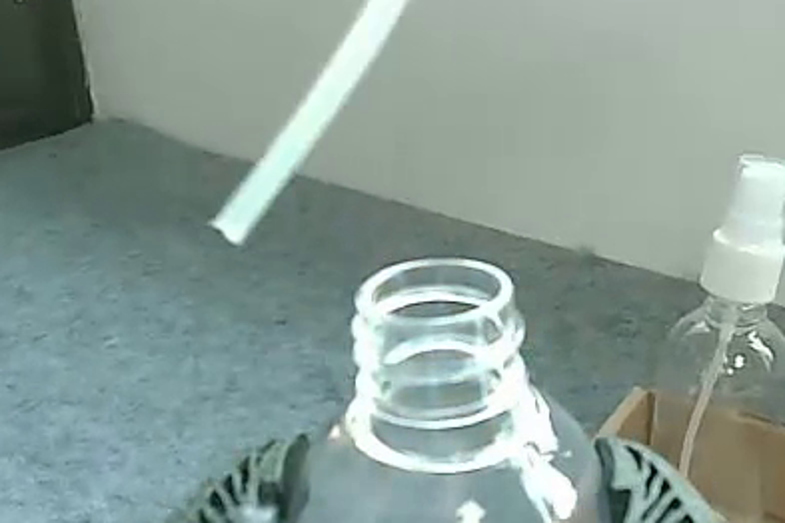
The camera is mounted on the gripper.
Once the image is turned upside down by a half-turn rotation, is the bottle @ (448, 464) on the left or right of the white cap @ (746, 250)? right
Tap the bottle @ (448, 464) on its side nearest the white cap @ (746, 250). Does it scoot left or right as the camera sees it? left
